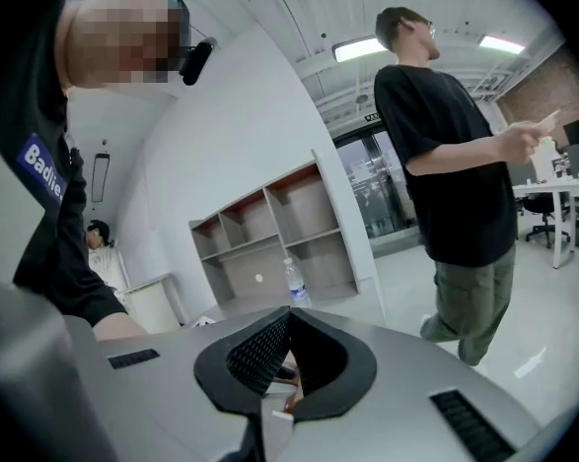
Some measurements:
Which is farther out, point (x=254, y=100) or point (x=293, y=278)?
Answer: Point (x=254, y=100).
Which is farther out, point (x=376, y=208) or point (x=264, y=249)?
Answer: Point (x=376, y=208).
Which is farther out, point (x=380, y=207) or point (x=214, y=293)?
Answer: Point (x=380, y=207).
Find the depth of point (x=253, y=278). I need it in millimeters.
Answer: 794 millimeters.
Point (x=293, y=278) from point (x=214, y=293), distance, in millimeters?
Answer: 552 millimeters.
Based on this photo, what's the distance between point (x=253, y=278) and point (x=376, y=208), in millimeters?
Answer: 2783 millimeters.
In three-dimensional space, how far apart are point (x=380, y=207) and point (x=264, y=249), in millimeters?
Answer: 2754 millimeters.
